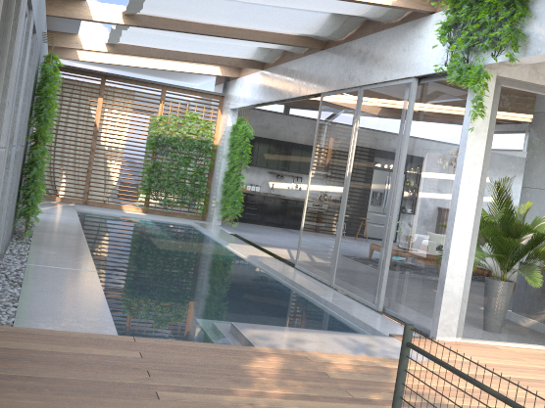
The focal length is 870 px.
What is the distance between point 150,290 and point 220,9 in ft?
13.7

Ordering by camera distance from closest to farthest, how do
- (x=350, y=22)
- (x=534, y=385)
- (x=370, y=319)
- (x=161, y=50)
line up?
(x=534, y=385)
(x=370, y=319)
(x=350, y=22)
(x=161, y=50)

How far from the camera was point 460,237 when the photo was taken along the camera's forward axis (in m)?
8.37

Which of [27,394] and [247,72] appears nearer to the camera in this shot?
[27,394]

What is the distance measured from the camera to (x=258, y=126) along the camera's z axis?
2336 cm

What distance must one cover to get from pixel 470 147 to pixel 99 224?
9993mm

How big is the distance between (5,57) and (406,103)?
5.28 m

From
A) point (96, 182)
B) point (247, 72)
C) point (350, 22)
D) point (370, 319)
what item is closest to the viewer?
point (370, 319)

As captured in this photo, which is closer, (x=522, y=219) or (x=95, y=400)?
(x=95, y=400)

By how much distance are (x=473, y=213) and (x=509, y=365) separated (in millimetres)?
1580

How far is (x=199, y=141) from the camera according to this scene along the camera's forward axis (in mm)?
21156

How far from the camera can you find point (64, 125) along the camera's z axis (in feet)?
67.6

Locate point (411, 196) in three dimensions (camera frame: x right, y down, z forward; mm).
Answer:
(1562, -88, 9695)

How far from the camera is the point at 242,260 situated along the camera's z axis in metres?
14.0

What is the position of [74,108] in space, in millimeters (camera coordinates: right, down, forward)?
(-4643, -2276, 21095)

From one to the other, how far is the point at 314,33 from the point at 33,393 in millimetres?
8846

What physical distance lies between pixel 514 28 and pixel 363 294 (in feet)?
13.6

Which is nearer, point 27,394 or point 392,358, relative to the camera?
point 27,394

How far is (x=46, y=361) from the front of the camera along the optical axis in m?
5.54

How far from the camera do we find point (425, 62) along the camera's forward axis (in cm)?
956

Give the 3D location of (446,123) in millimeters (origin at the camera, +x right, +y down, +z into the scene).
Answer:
(1836, -850, 9050)

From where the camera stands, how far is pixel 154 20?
42.5 ft

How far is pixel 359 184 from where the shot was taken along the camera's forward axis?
36.6 ft
